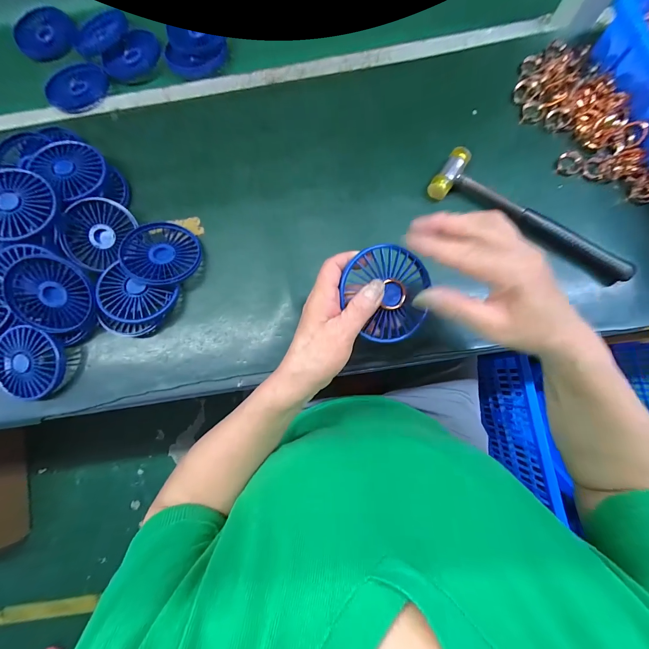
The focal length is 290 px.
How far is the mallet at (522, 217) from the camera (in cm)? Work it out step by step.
Edge pixels: (449, 154), (628, 281)
True size: about 26.1 cm
Size in the image = sqrt((628 - 449)^2 + (281 - 154)^2) = 219 px
Depth = focal length * true size / size in the image = 290 * 26.1 / 219 = 34.6 cm
